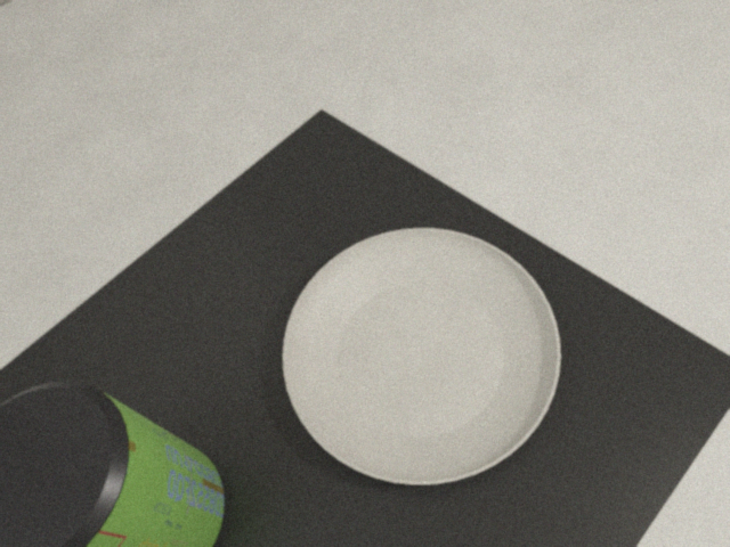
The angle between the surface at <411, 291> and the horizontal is 0°.
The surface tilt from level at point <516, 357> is 24°.
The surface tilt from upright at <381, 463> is 54°.
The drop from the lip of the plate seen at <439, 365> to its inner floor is 2cm.
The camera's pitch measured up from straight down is 32°.
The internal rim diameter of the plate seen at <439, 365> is 15cm.
